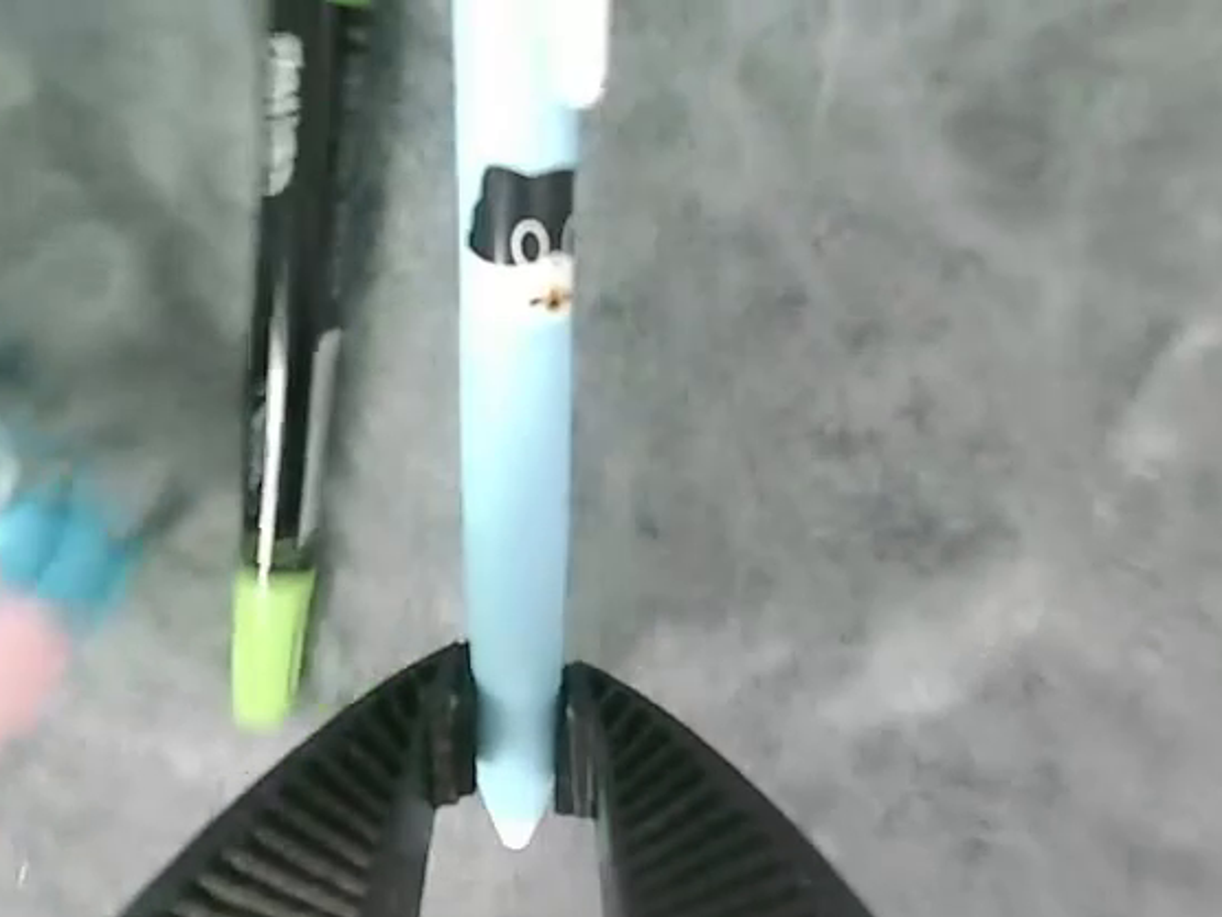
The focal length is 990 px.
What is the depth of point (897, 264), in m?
0.12
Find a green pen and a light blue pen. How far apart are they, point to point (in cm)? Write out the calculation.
Green pen: pixel (317, 42), depth ≈ 10.6 cm
Light blue pen: pixel (508, 199), depth ≈ 8.7 cm
Difference across the image ≈ 3.2 cm
Depth difference = 10.6 - 8.7 = 1.9 cm
Total distance = √(difference across the image² + depth difference²) = √(3.2² + 1.9²) = 3.7 cm
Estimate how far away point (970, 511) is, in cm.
14.0
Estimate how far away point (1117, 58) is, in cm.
11.3
